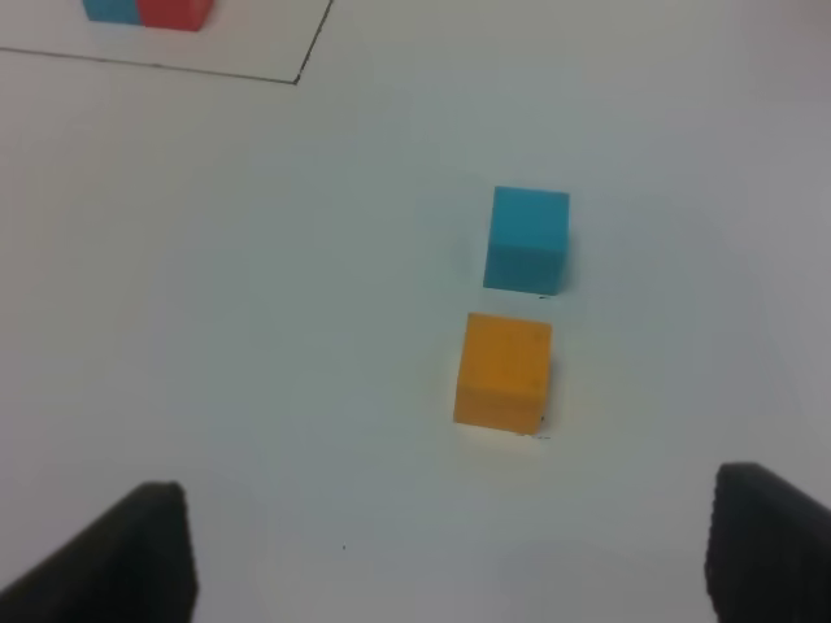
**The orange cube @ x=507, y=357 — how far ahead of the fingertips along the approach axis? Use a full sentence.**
Counting only the direction the gripper points, the orange cube @ x=507, y=357 is ahead of the jaw tips by 21.8 cm.

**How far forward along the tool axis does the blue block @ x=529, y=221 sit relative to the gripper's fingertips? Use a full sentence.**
Along where the gripper points, the separation between its tips and the blue block @ x=529, y=221 is 28.5 cm.

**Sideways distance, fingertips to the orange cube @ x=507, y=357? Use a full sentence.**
To be in line with the orange cube @ x=507, y=357, the fingertips should slide 4.4 cm right.

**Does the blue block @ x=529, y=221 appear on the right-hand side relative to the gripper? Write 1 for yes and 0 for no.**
1

